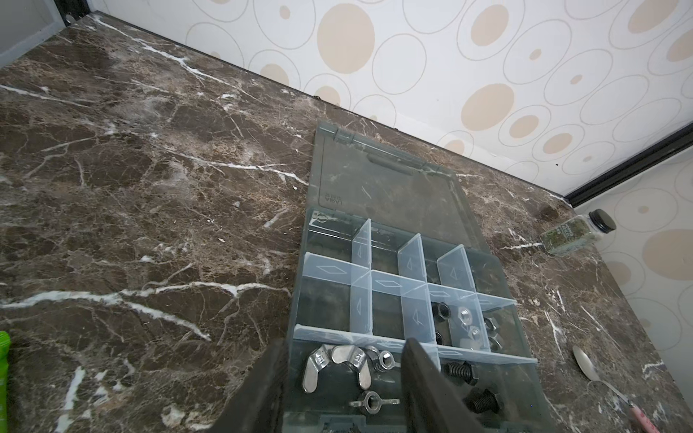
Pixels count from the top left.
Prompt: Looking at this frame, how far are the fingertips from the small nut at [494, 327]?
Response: 32.6 centimetres

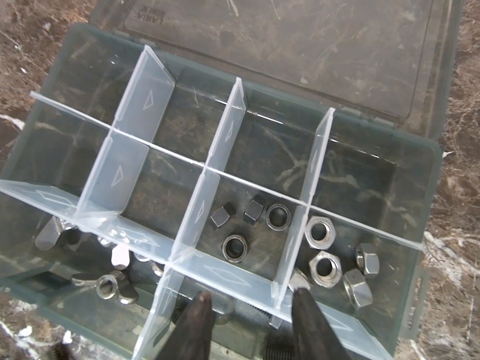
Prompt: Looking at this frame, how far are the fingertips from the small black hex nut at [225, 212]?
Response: 10.1 centimetres

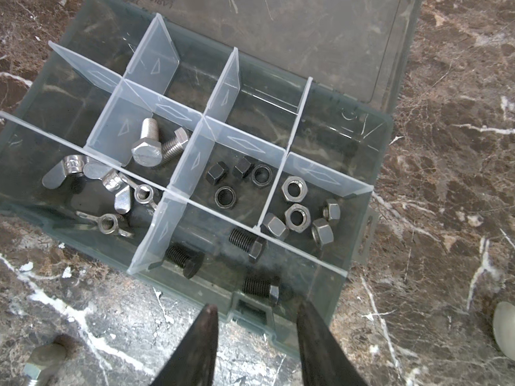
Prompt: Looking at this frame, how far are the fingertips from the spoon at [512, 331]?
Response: 26.0 centimetres

